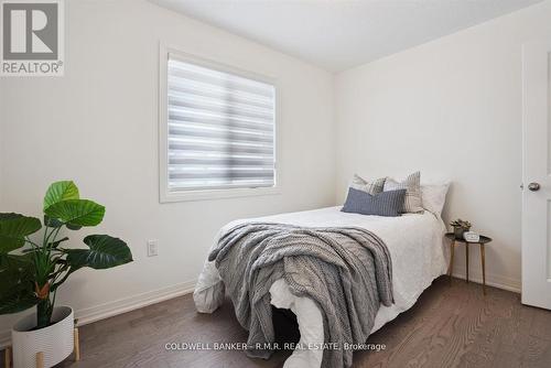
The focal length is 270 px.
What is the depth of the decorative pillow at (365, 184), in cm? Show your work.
Edges: (351, 183), (384, 186)
Physical span ~ 33.9 cm
Apparent span = sqrt((384 - 351)**2 + (186 - 183)**2) = 33 px
Distance from the camera = focal length * physical span / apparent span = 270 * 33.9 / 33 = 277.4 cm
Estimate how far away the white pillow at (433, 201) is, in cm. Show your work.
Edges: (437, 183), (437, 217)
Physical span ~ 33.2 cm
Apparent span = 217 - 183 = 34 px
Distance from the camera = focal length * physical span / apparent span = 270 * 33.2 / 34 = 263.6 cm
